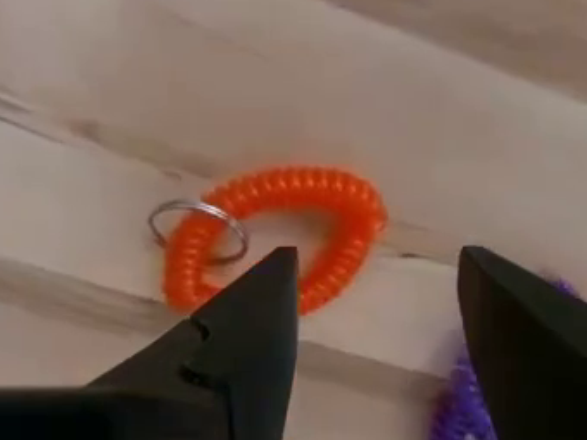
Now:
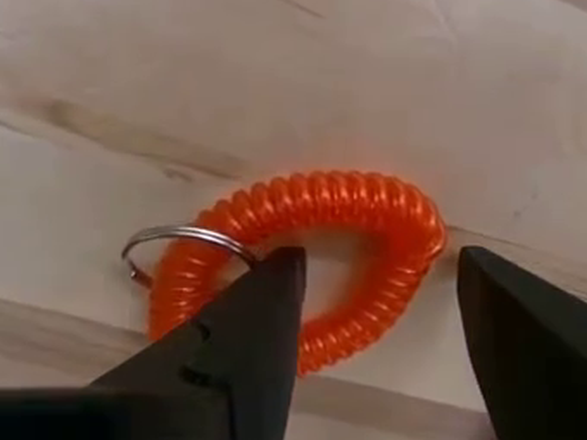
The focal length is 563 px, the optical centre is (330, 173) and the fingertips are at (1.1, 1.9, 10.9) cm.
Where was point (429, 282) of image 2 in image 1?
[373, 252]
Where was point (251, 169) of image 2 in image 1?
[228, 169]
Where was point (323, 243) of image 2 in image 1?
[288, 222]
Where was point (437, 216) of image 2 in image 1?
[379, 201]
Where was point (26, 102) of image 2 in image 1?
[68, 123]
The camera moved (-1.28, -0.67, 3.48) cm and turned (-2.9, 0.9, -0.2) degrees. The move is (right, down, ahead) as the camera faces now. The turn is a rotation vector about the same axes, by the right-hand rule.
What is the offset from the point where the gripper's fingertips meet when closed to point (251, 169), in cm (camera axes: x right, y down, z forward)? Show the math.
Match in image 1: (228, 169)
Lens distortion: small
With the camera's turn undone = (228, 169) rotated by (2.9, -0.9, 0.2) degrees = (219, 140)
Disparity in x = 219 − 251 = -32 px
Pixels from centre = 219 − 330 = -111 px
Depth = (focal length × move right − pixels from centre × move ahead) / disparity = (563 × (-1.28) − (-111) × 3.48) / (-32) = (-720.64 − (-386.28)) / (-32) = -334.36 / (-32) = 10.4 cm
Right of the camera = (x − centre x) × depth / focal length = (251 − 330) × 10.4 / 563 = -1.5 cm
Down from the camera = (y − centre y) × depth / focal length = (169 − 173) × 10.4 / 563 = -0.1 cm
Offset = (right, down, depth) − fingertips = (-1.5, -0.1, 10.4) − (1.1, 1.9, 10.9) = (-2.6, -2.0, -0.5) cm
Would the fingertips close on that exact spot? no
